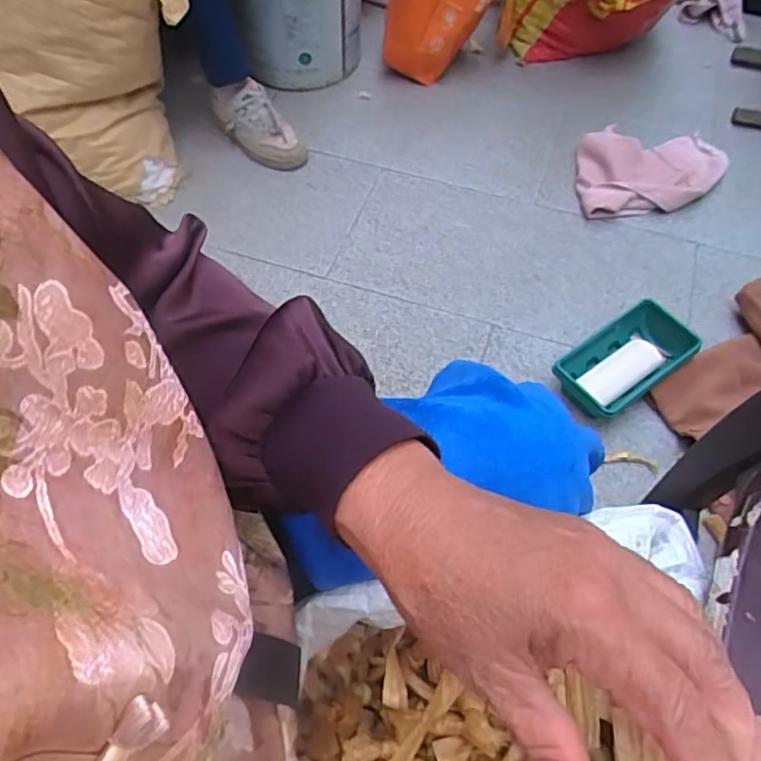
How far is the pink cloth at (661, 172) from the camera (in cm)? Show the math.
Opposite edges: (575, 174), (729, 165)
Actual span ≈ 29.9 cm
Span in the image = √((729 − 575)² + (174 − 165)²) = 154 px
Focal length ≈ 620 px
Depth = focal length × actual span ÷ span in the image = 620 × 29.9 ÷ 154 = 120.4 cm
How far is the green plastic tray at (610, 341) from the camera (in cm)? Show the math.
Opposite edges: (570, 400), (679, 321)
Actual span ≈ 21.0 cm
Span in the image = √((679 − 570)² + (400 − 321)²) = 135 px
Depth = focal length × actual span ÷ span in the image = 620 × 21.0 ÷ 135 = 96.4 cm
